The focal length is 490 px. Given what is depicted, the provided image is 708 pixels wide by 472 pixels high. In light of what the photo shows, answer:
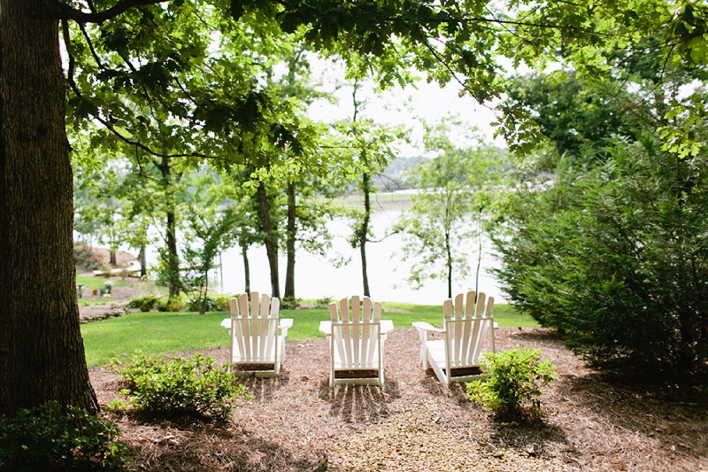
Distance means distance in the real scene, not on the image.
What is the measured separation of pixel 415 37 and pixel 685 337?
3965 mm

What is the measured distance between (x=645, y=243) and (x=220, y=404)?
4.34 metres

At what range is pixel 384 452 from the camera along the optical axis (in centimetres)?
382

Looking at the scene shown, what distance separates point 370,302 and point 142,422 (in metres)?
2.65

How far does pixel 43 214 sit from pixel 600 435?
14.7ft

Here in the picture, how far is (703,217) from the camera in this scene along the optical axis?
4543 millimetres

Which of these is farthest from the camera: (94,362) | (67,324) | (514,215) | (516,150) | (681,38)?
(514,215)

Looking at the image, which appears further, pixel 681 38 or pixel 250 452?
pixel 250 452

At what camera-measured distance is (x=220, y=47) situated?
6285mm

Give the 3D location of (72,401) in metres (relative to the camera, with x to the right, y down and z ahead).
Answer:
(-1.92, 1.13, 3.30)

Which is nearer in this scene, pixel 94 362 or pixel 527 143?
pixel 527 143

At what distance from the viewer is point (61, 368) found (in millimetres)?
3273

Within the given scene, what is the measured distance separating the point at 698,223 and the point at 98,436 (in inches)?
199

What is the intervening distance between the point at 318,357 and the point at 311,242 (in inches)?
546

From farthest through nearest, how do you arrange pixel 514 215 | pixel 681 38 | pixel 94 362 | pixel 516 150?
pixel 514 215 > pixel 94 362 > pixel 516 150 > pixel 681 38

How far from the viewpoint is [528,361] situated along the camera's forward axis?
4301mm

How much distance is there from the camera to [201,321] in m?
10.8

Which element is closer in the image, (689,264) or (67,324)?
(67,324)

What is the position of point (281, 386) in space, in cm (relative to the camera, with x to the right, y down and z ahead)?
(-81, 169, 545)

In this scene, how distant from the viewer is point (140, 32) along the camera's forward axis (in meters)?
4.52

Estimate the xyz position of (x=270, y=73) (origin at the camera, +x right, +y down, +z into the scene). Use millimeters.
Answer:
(-3056, -5919, 17750)

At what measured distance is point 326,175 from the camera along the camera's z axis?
5.18 metres

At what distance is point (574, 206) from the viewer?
7980 millimetres
